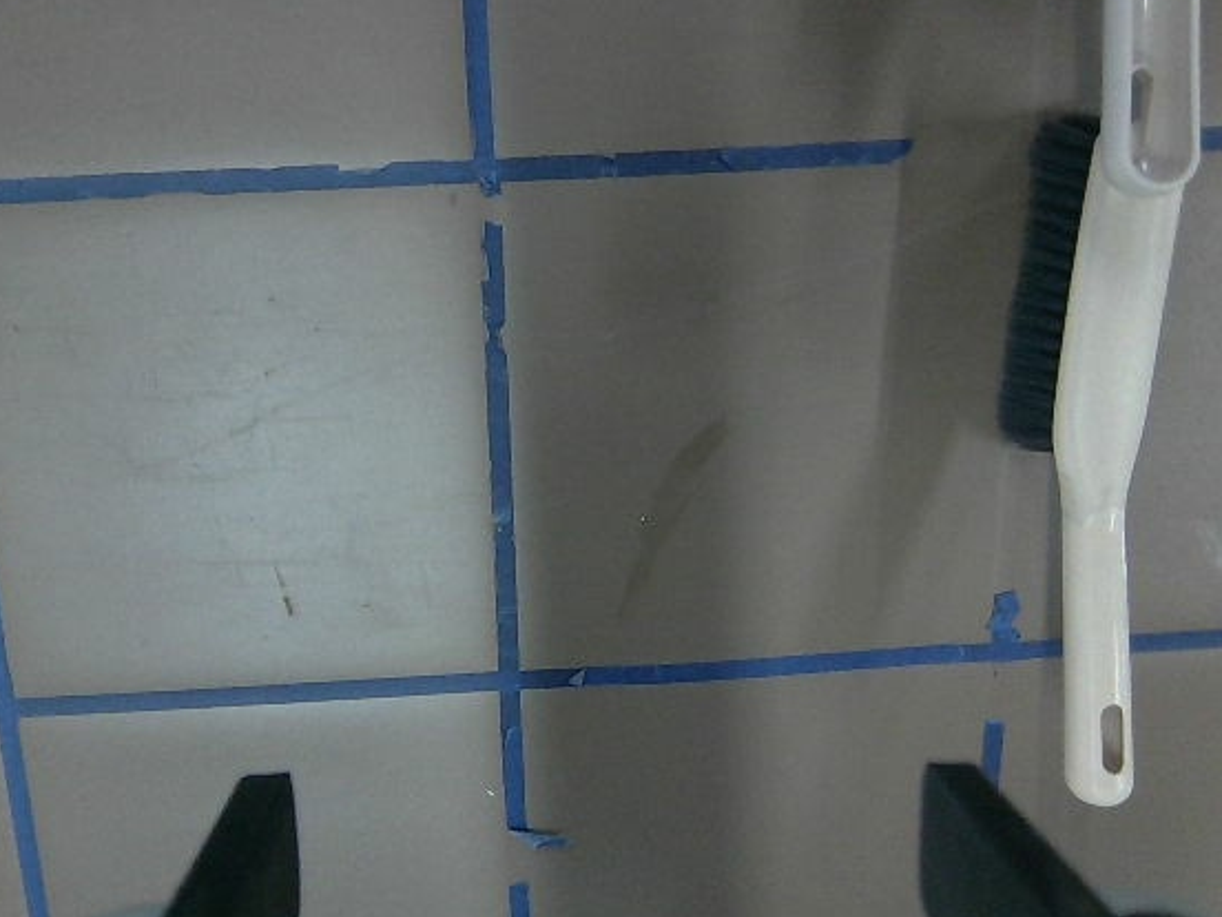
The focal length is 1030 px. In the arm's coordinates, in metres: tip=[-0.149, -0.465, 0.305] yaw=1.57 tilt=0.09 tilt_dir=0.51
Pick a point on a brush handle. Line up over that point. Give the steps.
Brush handle: at (1127, 231)
Spot straight below the gripper: (523, 425)
Gap right in the image ≈ 0.237 m
Gap up in the image ≈ 0.082 m
Image right, in the arm's axes = (cos(yaw), sin(yaw)) = (cos(1.57), sin(1.57)) = (0.001, 1.000)
Image up, in the arm's axes = (-sin(yaw), cos(yaw)) = (-1.000, 0.001)
Move = gap right × image right + gap up × image up = 0.237 × (0.001, 1.000) + 0.082 × (-1.000, 0.001) = (-0.082, 0.237) m
New position = tip + move = (-0.149, -0.465) + (-0.082, 0.237) = (-0.231, -0.228) m
Length of the move = √((-0.082)² + 0.237²) = 0.251 m
Lined up before moving (within 0.02 m)? 0.251 ≥ 0.02, so no
